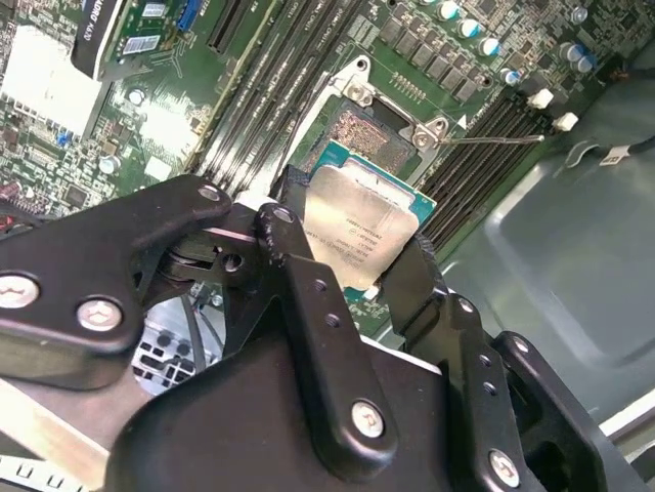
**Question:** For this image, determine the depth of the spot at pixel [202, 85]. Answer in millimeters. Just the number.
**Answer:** 223

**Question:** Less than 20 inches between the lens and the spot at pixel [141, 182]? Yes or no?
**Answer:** yes

